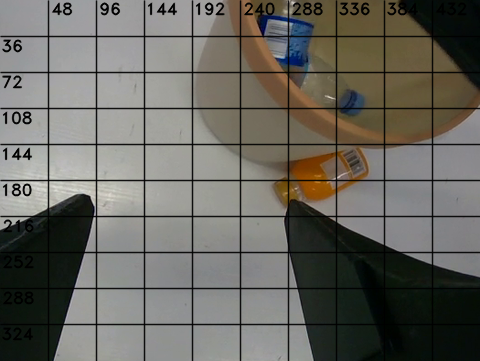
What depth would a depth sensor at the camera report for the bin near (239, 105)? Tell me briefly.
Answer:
Roughly 340 mm.
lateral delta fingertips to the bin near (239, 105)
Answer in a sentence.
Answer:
It comes to 39 mm to the right.
